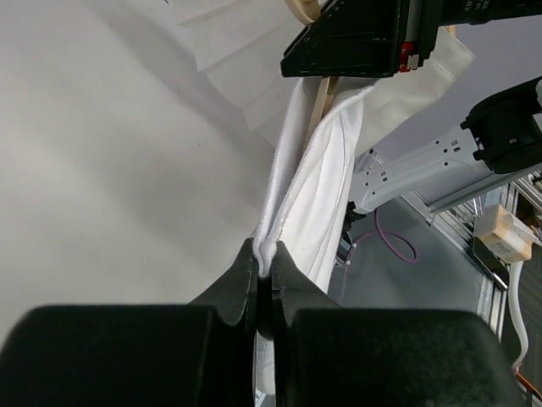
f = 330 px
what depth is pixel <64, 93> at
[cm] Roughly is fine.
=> Approximately 57 cm.
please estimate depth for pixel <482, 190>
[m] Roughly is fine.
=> That's 0.75 m.
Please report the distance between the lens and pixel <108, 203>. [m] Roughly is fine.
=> Depth: 0.52 m.
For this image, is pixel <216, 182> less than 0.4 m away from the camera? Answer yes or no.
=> no
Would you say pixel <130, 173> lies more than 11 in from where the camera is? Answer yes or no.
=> yes
